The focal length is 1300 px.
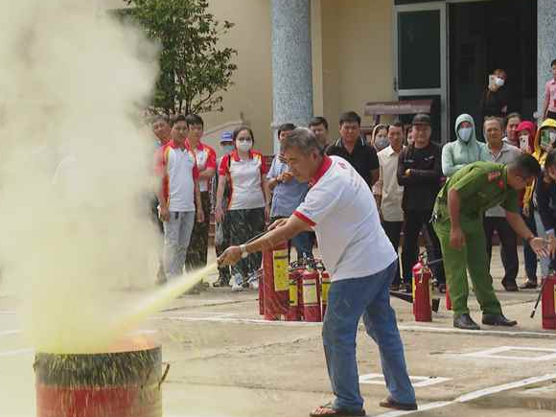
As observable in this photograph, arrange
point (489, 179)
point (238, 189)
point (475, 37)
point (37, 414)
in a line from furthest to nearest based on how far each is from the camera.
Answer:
1. point (475, 37)
2. point (238, 189)
3. point (489, 179)
4. point (37, 414)

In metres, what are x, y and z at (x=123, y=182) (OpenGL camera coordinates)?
(-1.37, 0.23, -11.49)

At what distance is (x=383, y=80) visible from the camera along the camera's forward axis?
25324 millimetres

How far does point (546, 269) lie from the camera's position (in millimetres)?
12944

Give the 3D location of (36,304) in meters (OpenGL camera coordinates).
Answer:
(-1.59, -0.63, -8.63)

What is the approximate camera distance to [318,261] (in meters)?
13.5

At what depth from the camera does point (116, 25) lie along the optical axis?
10.5 meters

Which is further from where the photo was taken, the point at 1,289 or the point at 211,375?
the point at 1,289

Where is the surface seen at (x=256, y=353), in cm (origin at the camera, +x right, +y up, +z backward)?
(-18, -121, -1089)

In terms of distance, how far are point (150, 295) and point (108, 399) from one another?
6.73 m

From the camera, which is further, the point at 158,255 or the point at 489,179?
the point at 158,255

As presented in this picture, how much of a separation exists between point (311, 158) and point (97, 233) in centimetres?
273

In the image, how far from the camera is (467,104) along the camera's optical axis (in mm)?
25028

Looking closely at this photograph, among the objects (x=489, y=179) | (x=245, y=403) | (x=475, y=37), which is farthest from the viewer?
(x=475, y=37)

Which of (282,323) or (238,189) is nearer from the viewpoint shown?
(282,323)

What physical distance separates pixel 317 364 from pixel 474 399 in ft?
5.92

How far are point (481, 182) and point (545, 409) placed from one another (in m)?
3.37

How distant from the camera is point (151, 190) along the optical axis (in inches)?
622

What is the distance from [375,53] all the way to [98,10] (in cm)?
1571

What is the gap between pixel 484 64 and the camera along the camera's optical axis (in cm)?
2516

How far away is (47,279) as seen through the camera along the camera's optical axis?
890cm

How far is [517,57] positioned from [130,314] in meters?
17.9

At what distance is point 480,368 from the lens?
387 inches
